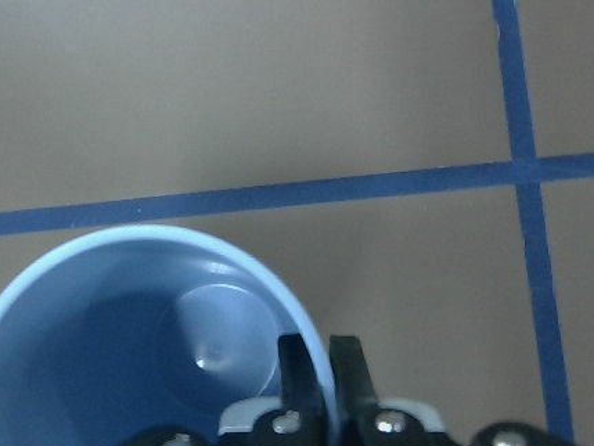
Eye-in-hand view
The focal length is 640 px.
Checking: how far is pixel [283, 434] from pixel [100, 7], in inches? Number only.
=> 9.0
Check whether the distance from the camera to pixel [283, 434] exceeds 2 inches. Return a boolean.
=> true
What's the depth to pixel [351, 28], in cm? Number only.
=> 27.4
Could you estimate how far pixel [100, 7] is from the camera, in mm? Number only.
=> 276
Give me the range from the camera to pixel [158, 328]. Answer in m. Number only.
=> 0.217
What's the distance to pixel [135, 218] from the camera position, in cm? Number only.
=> 26.3
